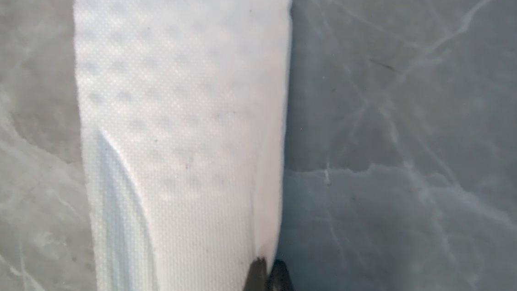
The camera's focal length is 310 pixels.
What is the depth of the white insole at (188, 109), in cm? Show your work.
True span ≈ 7.0 cm
Edge pixels: (80, 109), (285, 109)
Span in pixels = 285 - 80 = 205 px
Depth = focal length * true span / span in pixels = 310 * 7.0 / 205 = 10.6 cm
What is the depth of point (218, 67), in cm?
9.8
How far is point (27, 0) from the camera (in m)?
0.12
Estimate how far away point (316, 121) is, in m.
0.10
